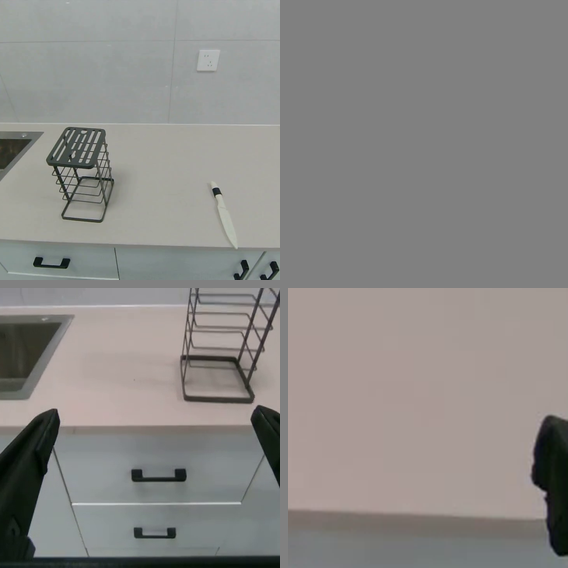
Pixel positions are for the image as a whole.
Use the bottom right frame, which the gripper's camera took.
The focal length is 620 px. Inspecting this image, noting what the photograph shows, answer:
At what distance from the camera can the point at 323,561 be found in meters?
0.368

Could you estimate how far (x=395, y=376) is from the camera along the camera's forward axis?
1.449 ft

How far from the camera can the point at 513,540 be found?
373 mm

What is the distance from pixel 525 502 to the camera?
0.365 meters

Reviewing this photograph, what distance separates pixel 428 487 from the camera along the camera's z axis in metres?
0.360

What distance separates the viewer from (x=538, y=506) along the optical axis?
0.364 m

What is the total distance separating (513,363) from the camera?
0.476 m

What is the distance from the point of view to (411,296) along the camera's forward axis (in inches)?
21.00

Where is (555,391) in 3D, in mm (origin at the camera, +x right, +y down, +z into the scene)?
(81, -24, 456)

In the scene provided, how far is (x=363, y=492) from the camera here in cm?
34.7

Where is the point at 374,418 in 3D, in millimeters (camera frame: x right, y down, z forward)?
(-35, -6, 400)

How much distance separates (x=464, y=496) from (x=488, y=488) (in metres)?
0.016

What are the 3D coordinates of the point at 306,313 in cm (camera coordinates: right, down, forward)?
(-9.7, -9.1, 48.9)

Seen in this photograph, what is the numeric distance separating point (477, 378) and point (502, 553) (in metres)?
0.130
